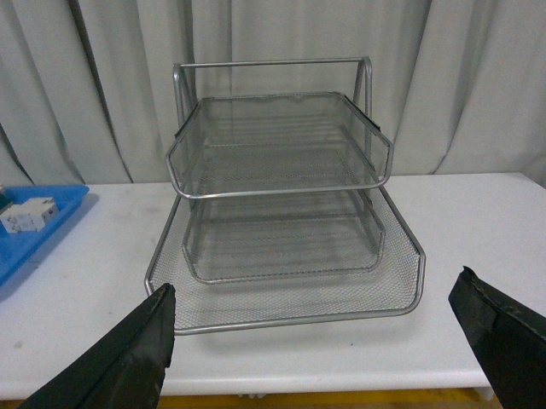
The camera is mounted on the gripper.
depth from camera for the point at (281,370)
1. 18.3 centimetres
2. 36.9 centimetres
2

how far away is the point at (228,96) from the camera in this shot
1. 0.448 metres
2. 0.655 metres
2

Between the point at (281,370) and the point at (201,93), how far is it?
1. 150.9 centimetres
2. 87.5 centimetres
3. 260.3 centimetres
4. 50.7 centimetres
4

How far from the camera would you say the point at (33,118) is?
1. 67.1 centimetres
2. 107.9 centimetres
1

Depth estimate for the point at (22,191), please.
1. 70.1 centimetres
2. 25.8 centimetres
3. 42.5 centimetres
1

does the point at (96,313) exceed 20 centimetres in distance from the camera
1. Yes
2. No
1

